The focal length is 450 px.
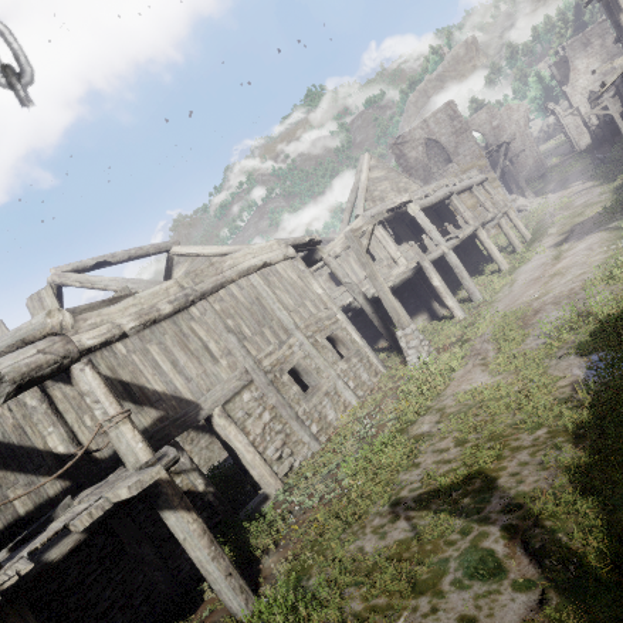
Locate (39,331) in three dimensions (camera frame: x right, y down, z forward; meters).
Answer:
(-4.09, 0.31, 6.73)

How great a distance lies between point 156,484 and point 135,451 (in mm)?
573

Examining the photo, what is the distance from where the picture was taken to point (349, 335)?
15.6m

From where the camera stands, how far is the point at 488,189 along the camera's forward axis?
2848cm

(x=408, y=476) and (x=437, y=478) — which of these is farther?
(x=408, y=476)

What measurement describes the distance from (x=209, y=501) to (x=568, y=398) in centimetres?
697

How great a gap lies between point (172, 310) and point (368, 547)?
7.29 metres

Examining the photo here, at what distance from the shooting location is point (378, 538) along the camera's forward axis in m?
6.22

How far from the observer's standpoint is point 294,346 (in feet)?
44.4

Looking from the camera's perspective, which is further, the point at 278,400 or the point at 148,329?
the point at 278,400

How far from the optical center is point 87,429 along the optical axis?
8.39 meters

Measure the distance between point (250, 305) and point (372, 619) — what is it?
934 centimetres

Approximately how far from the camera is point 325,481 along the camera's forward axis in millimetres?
9359

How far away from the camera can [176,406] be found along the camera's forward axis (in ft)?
32.4

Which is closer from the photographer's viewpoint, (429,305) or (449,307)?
(449,307)

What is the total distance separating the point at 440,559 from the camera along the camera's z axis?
5145 mm

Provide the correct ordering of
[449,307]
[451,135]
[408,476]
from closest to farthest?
[408,476]
[449,307]
[451,135]

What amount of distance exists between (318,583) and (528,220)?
35166 millimetres

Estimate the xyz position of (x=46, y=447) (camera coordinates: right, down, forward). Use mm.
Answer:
(-4664, 2402, 7792)

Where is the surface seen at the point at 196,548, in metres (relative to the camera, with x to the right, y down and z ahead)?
(-1.68, 3.47, 6.45)

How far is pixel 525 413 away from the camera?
727 cm

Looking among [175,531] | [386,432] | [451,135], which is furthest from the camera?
[451,135]

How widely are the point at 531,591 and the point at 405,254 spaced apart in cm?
1879
